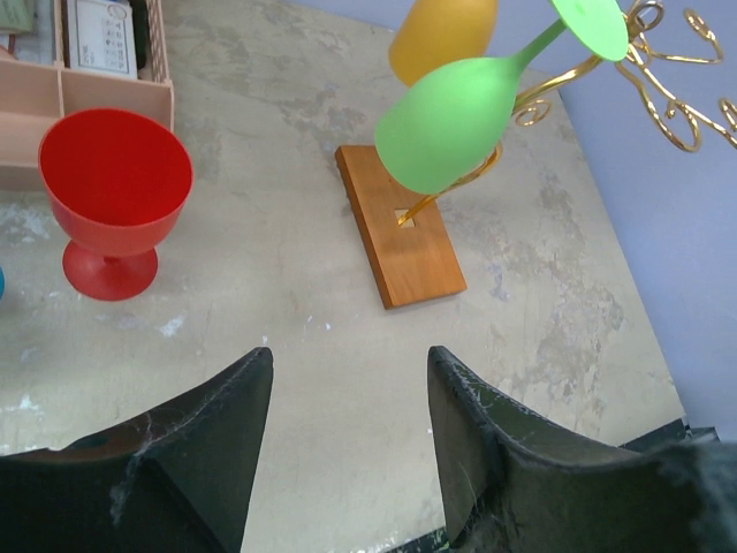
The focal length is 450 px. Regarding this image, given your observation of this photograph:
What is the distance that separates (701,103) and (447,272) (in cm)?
56.4

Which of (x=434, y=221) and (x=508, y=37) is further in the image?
(x=508, y=37)

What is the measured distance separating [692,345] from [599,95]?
0.51 meters

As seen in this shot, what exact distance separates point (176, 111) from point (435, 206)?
0.33 meters

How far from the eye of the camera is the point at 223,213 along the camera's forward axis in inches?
18.57

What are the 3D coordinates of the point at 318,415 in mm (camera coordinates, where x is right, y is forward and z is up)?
(-56, 449, -135)

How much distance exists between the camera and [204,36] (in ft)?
1.76

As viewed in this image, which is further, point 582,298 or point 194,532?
point 582,298

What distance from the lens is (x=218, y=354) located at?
422mm

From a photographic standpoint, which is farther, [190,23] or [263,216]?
[190,23]

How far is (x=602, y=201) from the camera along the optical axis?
0.87m

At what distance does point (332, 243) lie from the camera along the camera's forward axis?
0.53 metres

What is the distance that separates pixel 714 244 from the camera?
29.02 inches

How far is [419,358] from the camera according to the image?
531 millimetres

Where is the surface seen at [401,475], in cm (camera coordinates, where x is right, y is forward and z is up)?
(2.8, 47.1, -20.5)

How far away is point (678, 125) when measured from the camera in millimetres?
769

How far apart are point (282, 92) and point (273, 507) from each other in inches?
18.59
